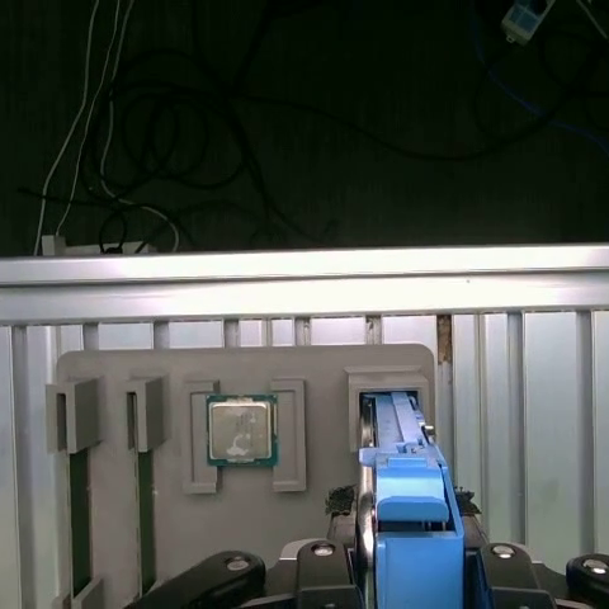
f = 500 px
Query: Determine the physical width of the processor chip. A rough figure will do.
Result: 3 centimeters
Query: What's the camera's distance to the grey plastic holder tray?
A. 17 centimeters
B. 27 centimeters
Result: B
